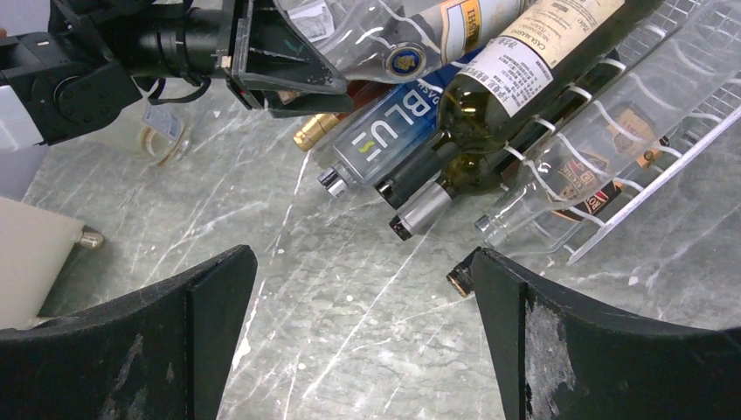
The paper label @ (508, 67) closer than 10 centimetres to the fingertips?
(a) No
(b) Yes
a
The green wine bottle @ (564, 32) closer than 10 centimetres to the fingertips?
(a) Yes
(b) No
b
